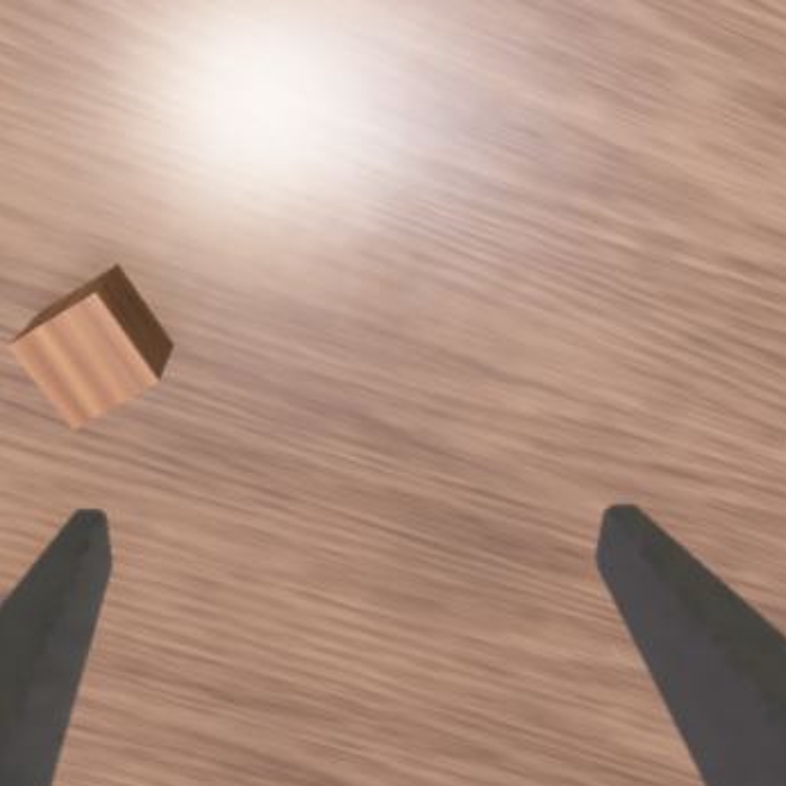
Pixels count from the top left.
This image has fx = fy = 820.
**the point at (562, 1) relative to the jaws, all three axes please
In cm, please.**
right by 5.9, up by 7.8, forward by 12.2

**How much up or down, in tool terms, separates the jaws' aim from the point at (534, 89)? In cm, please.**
up by 5.7

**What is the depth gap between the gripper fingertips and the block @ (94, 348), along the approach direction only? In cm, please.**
9.3

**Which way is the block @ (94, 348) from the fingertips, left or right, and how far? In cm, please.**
left by 6.2

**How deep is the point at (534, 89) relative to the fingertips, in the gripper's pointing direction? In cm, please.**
12.1

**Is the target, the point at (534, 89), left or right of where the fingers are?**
right

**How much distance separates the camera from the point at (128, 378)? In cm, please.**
22.0

